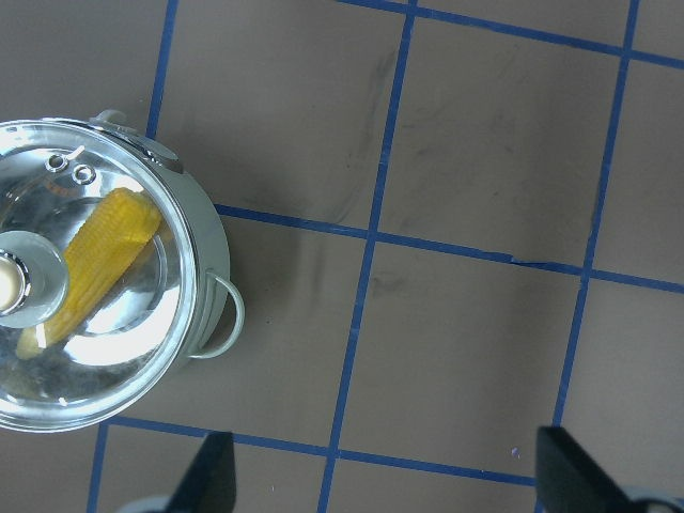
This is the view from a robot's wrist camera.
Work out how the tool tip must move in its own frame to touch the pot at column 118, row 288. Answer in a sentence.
The three-part move needed to put the fingertips on the pot is 21.3 centimeters to the left, 0.5 centimeters up and 27.8 centimeters forward.
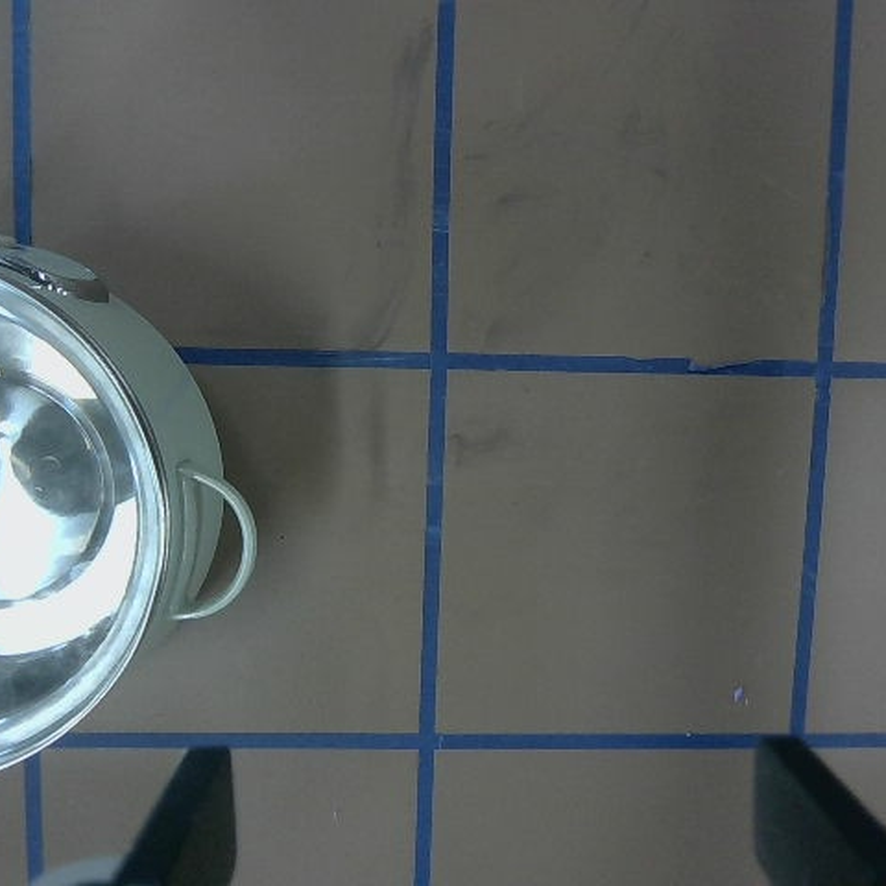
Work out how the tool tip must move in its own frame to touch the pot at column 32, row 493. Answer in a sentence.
The three-part move needed to put the fingertips on the pot is 20.5 centimeters to the left, 0.9 centimeters up and 26.2 centimeters forward.
